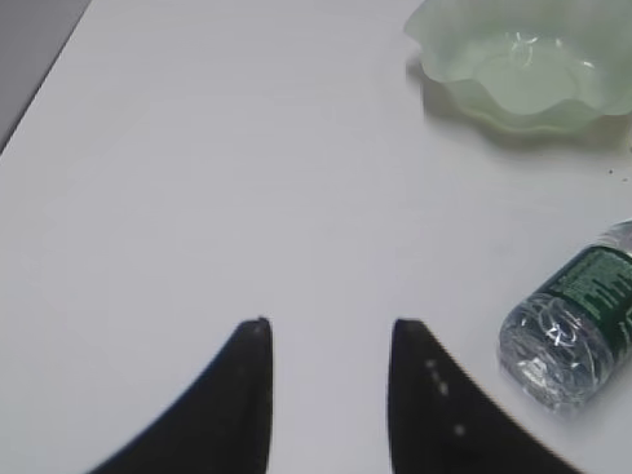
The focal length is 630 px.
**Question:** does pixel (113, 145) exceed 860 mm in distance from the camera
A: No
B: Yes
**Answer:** A: No

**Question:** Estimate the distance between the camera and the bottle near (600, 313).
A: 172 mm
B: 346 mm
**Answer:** B: 346 mm

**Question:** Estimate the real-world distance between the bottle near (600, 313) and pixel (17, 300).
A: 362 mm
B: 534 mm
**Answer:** A: 362 mm

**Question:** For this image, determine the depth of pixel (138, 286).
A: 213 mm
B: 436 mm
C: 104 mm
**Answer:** B: 436 mm

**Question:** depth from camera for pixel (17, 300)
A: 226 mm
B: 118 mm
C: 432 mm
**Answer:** C: 432 mm

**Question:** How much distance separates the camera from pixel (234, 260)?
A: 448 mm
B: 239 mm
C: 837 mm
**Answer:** A: 448 mm

